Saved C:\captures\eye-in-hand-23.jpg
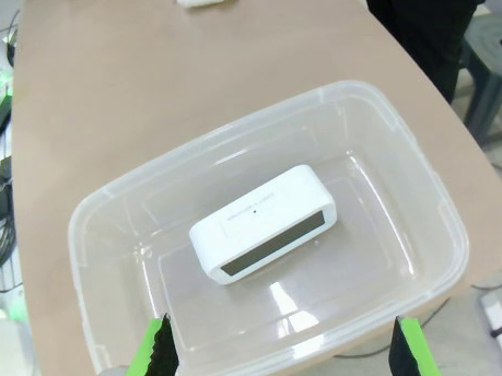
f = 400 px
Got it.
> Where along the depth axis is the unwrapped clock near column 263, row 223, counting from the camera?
0.350 metres.
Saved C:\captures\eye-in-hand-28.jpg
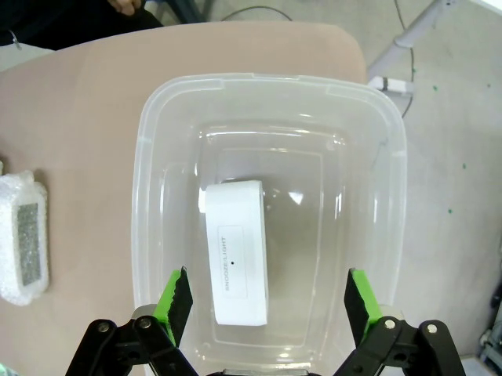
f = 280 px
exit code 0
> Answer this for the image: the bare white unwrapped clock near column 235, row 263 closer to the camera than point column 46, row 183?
yes
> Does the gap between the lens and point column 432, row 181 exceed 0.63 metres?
yes
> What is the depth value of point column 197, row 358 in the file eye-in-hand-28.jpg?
Somewhere near 0.314 metres.
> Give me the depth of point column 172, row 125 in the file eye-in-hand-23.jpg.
0.512 metres or so.
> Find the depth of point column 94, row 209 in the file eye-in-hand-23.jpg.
0.371 metres from the camera.
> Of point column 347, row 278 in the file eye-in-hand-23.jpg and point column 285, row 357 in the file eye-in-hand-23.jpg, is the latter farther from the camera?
no
